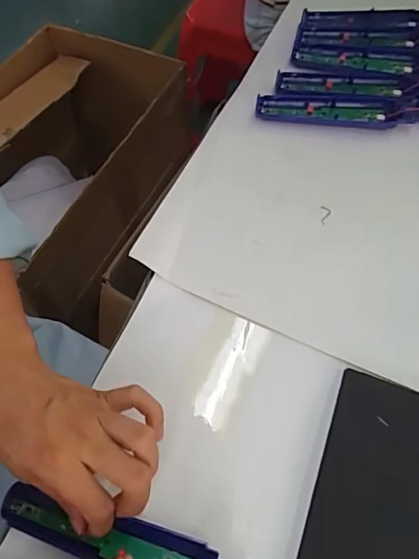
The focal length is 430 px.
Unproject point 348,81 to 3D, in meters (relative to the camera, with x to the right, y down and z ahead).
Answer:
(0.163, -0.238, 0.541)

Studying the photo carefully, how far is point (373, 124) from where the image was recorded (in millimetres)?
511

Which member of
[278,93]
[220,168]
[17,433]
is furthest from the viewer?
[278,93]

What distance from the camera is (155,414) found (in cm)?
30.6

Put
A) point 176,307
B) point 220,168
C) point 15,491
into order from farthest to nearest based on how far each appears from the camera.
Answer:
point 220,168 → point 176,307 → point 15,491

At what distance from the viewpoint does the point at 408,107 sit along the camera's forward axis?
0.519 metres

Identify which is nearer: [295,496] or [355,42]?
[295,496]

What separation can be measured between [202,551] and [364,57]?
1.862ft

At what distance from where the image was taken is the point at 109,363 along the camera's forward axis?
1.216 feet

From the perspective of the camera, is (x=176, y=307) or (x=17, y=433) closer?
(x=17, y=433)

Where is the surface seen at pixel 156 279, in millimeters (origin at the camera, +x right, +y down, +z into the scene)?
(-51, 0, 401)

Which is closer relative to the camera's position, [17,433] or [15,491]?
[17,433]

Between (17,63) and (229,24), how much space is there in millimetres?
512

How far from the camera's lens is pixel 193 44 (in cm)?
115.9

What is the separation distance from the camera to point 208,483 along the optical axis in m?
0.342

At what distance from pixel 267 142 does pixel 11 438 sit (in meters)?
0.389

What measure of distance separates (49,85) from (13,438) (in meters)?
0.898

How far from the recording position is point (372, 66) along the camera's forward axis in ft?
1.828

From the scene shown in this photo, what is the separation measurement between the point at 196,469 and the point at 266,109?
392 mm

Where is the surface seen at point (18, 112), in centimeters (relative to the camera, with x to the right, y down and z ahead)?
(-40.7, -35.4, 87.8)

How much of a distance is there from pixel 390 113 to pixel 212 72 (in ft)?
3.021

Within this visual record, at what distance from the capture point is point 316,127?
508 mm

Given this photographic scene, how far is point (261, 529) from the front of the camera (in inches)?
13.07
